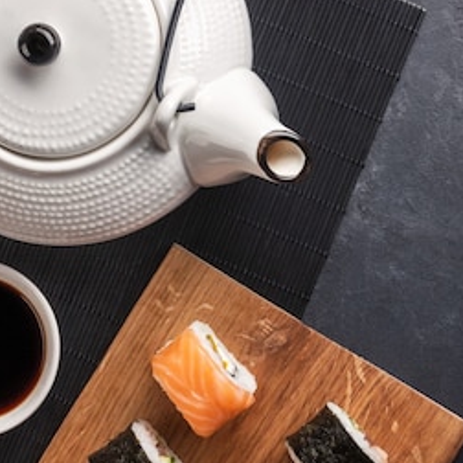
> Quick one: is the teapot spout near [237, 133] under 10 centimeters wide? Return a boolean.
True
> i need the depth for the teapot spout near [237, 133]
26.3 inches.
